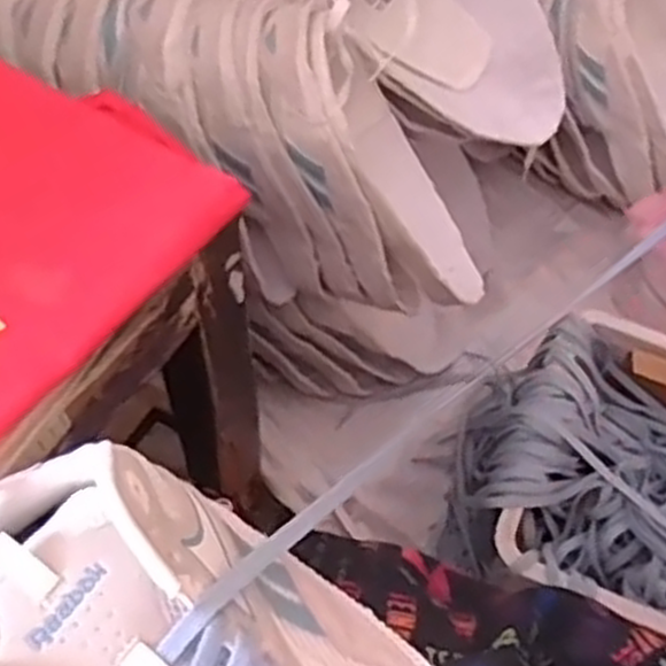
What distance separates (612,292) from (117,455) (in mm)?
728

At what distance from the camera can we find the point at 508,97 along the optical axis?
78.0cm

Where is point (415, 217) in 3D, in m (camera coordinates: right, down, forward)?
(0.066, -0.094, 0.736)

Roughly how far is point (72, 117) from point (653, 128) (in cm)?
53.2

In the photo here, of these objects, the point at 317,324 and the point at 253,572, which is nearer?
the point at 253,572

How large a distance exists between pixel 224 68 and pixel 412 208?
20.7 centimetres

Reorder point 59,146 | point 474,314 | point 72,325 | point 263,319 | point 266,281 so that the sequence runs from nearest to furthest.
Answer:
point 72,325 → point 59,146 → point 266,281 → point 263,319 → point 474,314

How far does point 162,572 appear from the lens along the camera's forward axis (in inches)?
12.23

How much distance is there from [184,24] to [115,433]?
301mm

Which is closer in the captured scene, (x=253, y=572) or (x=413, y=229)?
(x=253, y=572)

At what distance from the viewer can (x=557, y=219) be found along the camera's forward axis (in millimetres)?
985

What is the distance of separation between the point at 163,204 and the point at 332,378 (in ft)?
1.466

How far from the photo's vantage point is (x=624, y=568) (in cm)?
69.2

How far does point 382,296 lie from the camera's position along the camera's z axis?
65.5cm

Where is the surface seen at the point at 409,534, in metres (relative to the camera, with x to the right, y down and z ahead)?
(0.066, 0.174, 0.779)

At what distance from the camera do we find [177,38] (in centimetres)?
60.5

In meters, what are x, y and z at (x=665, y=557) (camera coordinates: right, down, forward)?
(0.240, 0.162, 0.658)

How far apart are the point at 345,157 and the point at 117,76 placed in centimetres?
16.4

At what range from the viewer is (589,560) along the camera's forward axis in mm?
703

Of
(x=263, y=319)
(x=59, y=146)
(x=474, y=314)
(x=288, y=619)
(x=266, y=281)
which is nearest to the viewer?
(x=288, y=619)

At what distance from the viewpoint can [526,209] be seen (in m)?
0.984

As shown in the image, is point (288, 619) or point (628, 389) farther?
point (628, 389)

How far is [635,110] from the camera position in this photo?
78.3cm
